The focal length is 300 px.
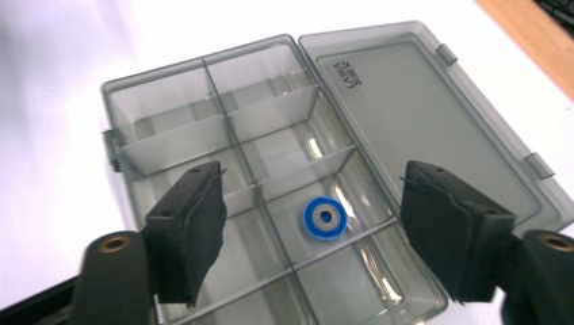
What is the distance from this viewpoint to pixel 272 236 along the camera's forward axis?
186mm

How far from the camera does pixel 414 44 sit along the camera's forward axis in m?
0.266

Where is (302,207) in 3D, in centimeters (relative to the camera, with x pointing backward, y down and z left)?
(-20.1, 3.1, -1.1)

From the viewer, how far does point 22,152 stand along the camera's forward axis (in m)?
0.200

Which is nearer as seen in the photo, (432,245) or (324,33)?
(432,245)

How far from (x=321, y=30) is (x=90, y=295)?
0.274m

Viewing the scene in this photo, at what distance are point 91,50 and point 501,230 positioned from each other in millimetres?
292

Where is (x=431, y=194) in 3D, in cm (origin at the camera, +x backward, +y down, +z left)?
(-8.4, 0.9, -4.2)

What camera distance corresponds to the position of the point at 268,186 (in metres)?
0.172

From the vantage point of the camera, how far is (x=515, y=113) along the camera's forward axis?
0.835 ft

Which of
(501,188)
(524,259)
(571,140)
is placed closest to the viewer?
(524,259)

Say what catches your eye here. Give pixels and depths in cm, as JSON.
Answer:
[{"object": "lid", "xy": [433, 127], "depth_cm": 23.4}]

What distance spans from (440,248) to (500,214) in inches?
0.76

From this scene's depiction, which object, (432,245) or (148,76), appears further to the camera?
(148,76)

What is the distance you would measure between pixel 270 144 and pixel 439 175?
14.5cm

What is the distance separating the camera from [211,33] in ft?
0.848

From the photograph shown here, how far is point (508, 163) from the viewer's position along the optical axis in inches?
8.83

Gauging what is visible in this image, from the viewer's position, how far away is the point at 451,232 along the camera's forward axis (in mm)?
76
